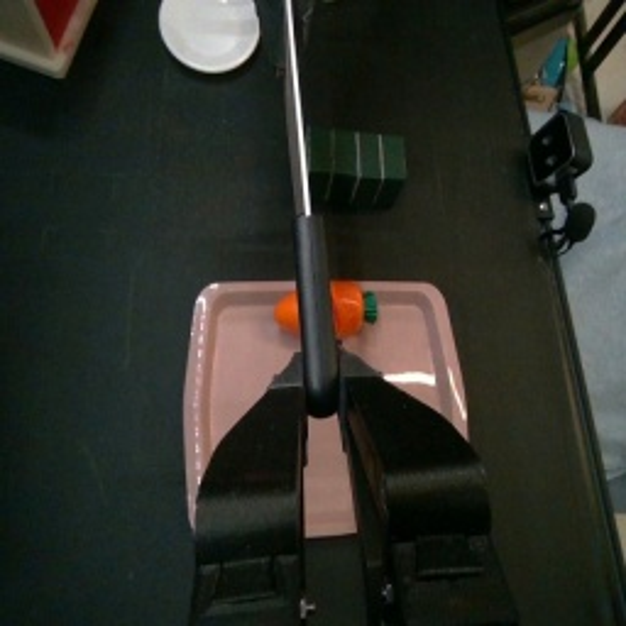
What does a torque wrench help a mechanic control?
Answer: It helps control how tightly a bolt or nut is fastened.
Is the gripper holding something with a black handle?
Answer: Yes, a black handle is held between its jaws.
What's the 3D distance the spot at (534,267) to the carrot near (348,309)? [cm] Leave out the unit.
Answer: 19.3
depth of the spot at (233,96)
[cm] Leave out the unit.
Answer: 34.9
Which one is closer to the lens, the spot at (42,169) or the spot at (534,267), in this image?
Answer: spot at (42,169)
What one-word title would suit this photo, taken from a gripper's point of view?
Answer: Grasping
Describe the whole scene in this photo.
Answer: A black gripper holds a utensil with a black handle and a shiny metal part above a pink tray, where an orange toy carrot with a green top is lying. The tray sits on a dark table along with a dark green block marked with pale lines and a white plate. At the right, a black device is attached near the table's edge.
